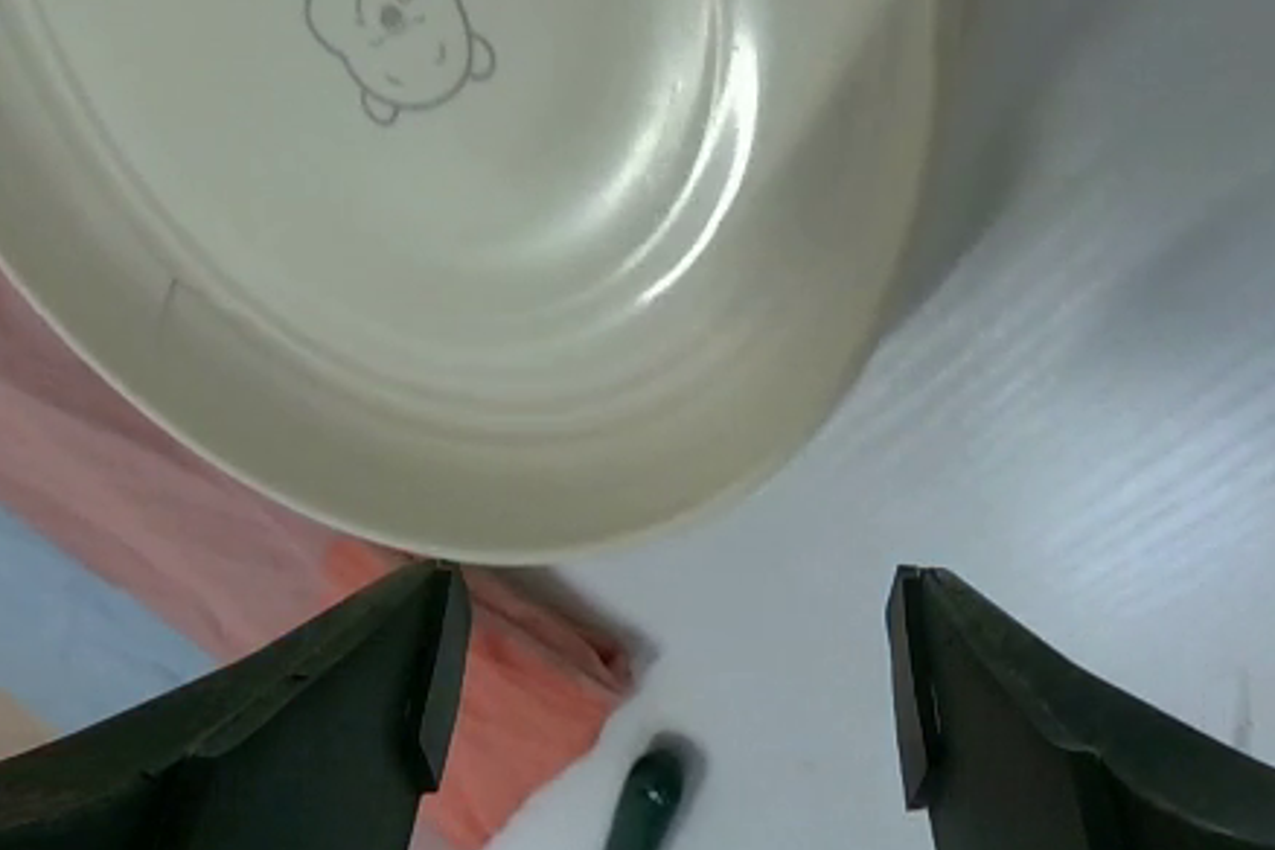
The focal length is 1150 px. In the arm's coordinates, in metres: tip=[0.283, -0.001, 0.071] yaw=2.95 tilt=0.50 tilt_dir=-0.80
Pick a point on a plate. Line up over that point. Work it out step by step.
Plate: at (406, 106)
Going straight down, the gripper lands at: (772, 459)
Offset right in the picture ≈ -0.076 m
Offset up in the picture ≈ 0.039 m
Picture right, in the arm's axes = (cos(yaw), sin(yaw)) = (cos(2.95), sin(2.95)) = (-0.982, 0.190)
Picture up, in the arm's axes = (-sin(yaw), cos(yaw)) = (-0.190, -0.982)
Move = offset right · picture right + offset up · picture up = -0.076 · (-0.982, 0.190) + 0.039 · (-0.190, -0.982) = (0.067, -0.053) m
New position = tip + move = (0.283, -0.001) + (0.067, -0.053) = (0.350, -0.054) m
Distance to move = √(0.067² + (-0.053)²) = 0.085 m
Lined up before the move (within 0.02 m)? 0.085 ≥ 0.02, so no
